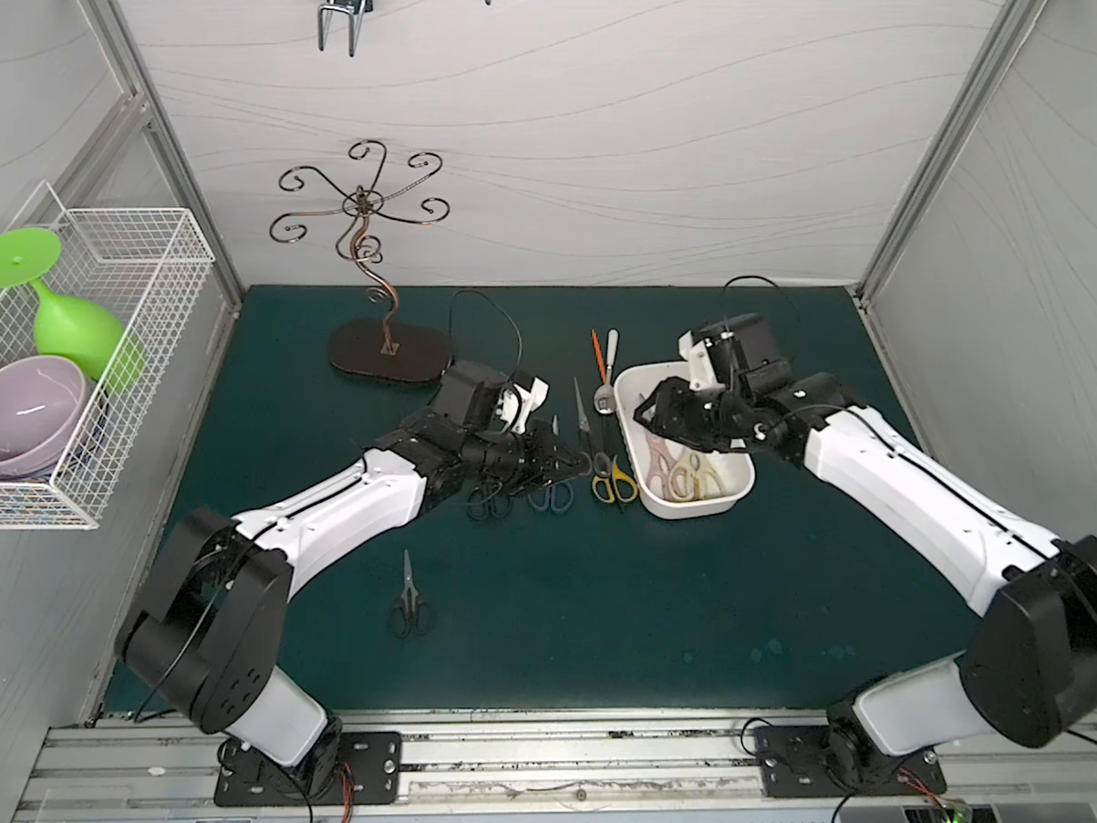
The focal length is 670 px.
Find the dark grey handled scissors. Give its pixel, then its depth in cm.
(414, 612), 86.5 cm
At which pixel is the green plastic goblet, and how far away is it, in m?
(18, 257), 0.595 m
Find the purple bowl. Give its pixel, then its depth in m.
(15, 420), 0.631 m
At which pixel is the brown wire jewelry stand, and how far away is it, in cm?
(351, 346), 113.4 cm
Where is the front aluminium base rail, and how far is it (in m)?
(102, 773), 0.770 m
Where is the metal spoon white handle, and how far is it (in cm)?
(605, 401), 108.4 cm
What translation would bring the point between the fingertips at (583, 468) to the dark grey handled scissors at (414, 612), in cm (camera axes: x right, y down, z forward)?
-21.6, 19.3, 3.8
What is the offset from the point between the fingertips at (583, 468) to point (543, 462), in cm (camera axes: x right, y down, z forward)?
-5.1, -2.3, -9.1
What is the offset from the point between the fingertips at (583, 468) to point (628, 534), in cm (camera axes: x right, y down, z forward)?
7.4, 11.3, 11.6
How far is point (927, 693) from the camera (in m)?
0.56
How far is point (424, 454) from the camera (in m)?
0.66
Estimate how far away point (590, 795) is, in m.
0.74
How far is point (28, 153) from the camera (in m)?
0.76
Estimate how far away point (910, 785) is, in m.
0.74
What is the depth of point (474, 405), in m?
0.70
